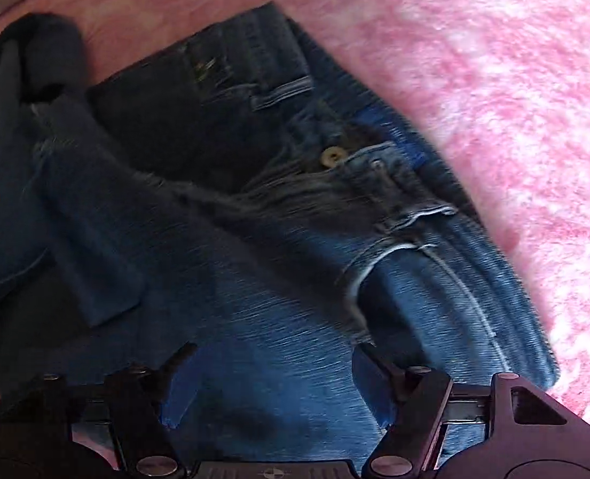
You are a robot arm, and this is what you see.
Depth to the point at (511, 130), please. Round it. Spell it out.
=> Thirty-two centimetres.
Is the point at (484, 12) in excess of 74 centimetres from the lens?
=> No.
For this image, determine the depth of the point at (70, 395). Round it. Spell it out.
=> Eight centimetres.
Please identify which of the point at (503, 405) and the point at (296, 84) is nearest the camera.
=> The point at (503, 405).
